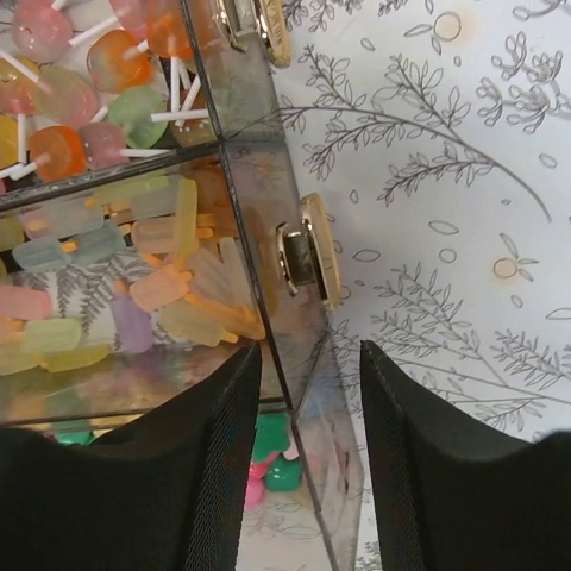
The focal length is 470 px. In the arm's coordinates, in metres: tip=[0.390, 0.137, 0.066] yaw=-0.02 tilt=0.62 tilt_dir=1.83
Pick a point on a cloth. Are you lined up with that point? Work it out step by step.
Cloth: pixel (526, 179)
Where the gripper would land, going straight down: (328, 313)
Offset right in the image ≈ 0.071 m
Offset up in the image ≈ 0.051 m
Image right, in the arm's axes = (cos(yaw), sin(yaw)) = (cos(-0.02), sin(-0.02)) = (1.000, -0.020)
Image up, in the arm's axes = (-sin(yaw), cos(yaw)) = (0.020, 1.000)
Move = offset right · image right + offset up · image up = 0.071 · (1.000, -0.020) + 0.051 · (0.020, 1.000) = (0.072, 0.050) m
Target = tip + move = (0.390, 0.137) + (0.072, 0.050) = (0.462, 0.187) m
Length of the move = √(0.072² + 0.050²) = 0.088 m
Lined up (within 0.02 m)? 0.088 ≥ 0.02, so no
